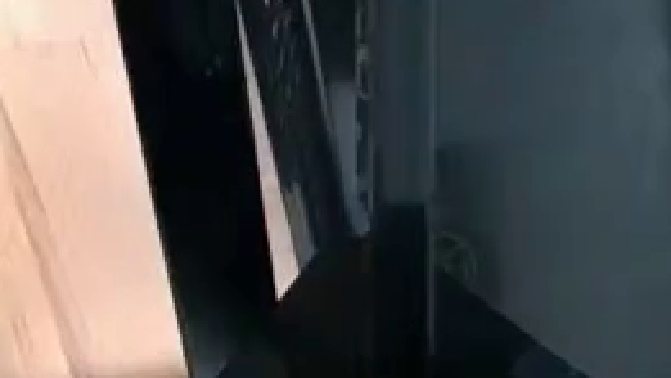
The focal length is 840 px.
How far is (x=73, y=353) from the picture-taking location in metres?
0.312

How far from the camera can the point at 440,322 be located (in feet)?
0.259

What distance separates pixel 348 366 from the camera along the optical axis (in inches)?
2.79

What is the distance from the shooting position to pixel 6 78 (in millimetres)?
257

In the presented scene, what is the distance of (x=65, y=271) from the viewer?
0.966 ft

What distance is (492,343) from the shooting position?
0.247ft

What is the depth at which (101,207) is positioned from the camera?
28.4 centimetres

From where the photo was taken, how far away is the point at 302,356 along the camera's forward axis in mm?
72

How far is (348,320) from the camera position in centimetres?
7.9
